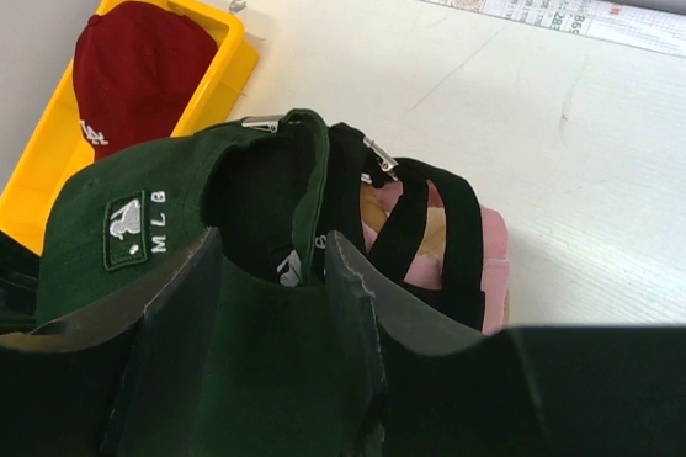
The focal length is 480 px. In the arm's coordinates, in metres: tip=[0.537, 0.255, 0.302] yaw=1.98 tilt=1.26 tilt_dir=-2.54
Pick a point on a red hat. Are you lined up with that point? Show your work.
Red hat: at (142, 58)
Where the gripper would land if lowered straight down: (308, 254)
Gap right in the image: about -0.287 m
Gap up in the image: about 0.262 m
Image right, in the arm's axes = (cos(yaw), sin(yaw)) = (cos(1.98), sin(1.98)) = (-0.398, 0.917)
Image up, in the arm's axes = (-sin(yaw), cos(yaw)) = (-0.917, -0.398)
Move = gap right * image right + gap up * image up = -0.287 * (-0.398, 0.917) + 0.262 * (-0.917, -0.398) = (-0.126, -0.367) m
New position = tip + move = (0.537, 0.255) + (-0.126, -0.367) = (0.411, -0.112) m
Distance to move = sqrt((-0.126)^2 + (-0.367)^2) = 0.388 m
Lined up (within 0.02 m)? 0.388 >= 0.02, so no
